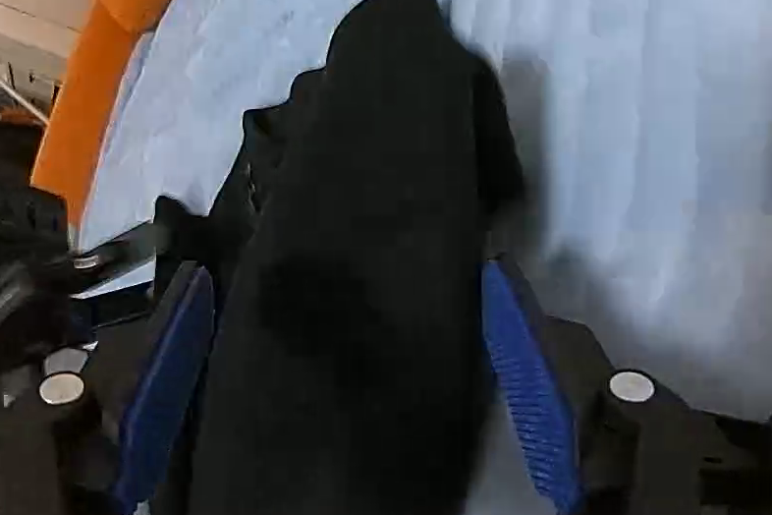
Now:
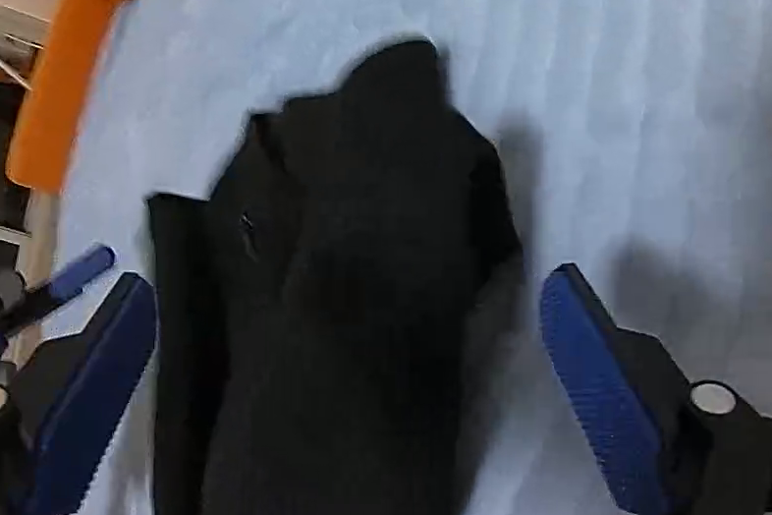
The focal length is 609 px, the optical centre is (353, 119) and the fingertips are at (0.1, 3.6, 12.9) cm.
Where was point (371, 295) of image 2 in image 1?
[369, 234]
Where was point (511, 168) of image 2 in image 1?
[514, 87]
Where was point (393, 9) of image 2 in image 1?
out of view
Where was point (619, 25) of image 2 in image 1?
out of view
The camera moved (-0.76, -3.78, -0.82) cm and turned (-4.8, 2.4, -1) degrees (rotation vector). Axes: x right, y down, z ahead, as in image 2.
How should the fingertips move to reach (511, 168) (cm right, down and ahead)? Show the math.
Match in image 1: (514, 87)
Lens distortion: small
Without the rotation = (514, 87) rotated by (4.8, -2.4, 1) degrees = (489, 39)
Parallax in y = 39 - 168 = -129 px
Pixels from centre = 39 - 119 = -80 px
Depth = (focal length * move down - pixels from centre * move ahead) / parallax = (609 * (-3.78) - (-80) * (-0.82)) / (-129) = (-2302.02 - 65.6) / (-129) = -2367.62 / (-129) = 18.4 cm
Right of the camera = (x - centre x) * depth / focal length = (511 - 353) * 18.4 / 609 = 4.8 cm
Down from the camera = (y - centre y) * depth / focal length = (168 - 119) * 18.4 / 609 = 1.5 cm
From the fingertips = (right, down, depth) - fingertips = (4.8, 1.5, 18.4) - (0.1, 3.6, 12.9) = (4.7, -2.1, 5.5) cm
Between the fingers? no
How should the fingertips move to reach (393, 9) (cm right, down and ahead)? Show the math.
Match in image 1: out of view, so can't triangulate
Depth by eye ~ 26.5 cm
Right of the camera = (x - centre x) * depth / focal length = (393 - 353) * 26.5 / 609 = 1.7 cm
Down from the camera = (y - centre y) * depth / focal length = (9 - 119) * 26.5 / 609 = -4.8 cm
From the fingertips = (right, down, depth) - fingertips = (1.7, -4.8, 26.5) - (0.1, 3.6, 12.9) = (1.6, -8.4, 13.6) cm
Between the fingers? no
